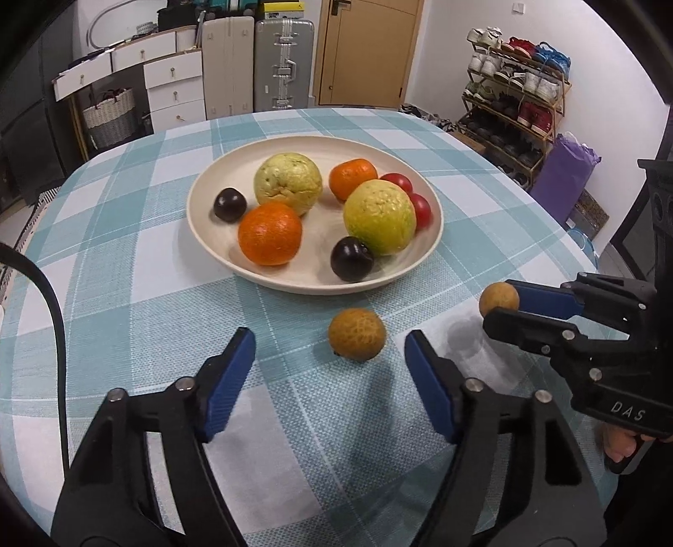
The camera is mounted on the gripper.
1. Can you see whether the spot at (264,127) or the spot at (284,346) is farther from the camera?
The spot at (264,127)
2. Between the spot at (361,484) and the spot at (301,171), how much farther out is the latter, in centimeters?
7.2 cm
3. Verify: the spot at (231,147) has smaller depth from the camera than the spot at (234,195).
Nope
4. Report the depth value at the spot at (449,279). [centimeters]
17.8 cm
5. Any idea how far the spot at (234,195) is from the spot at (301,171), in centimeters?
5.4 cm
6. Find the distance between the spot at (361,484) and the spot at (449,279). [centimeters]
14.9 cm
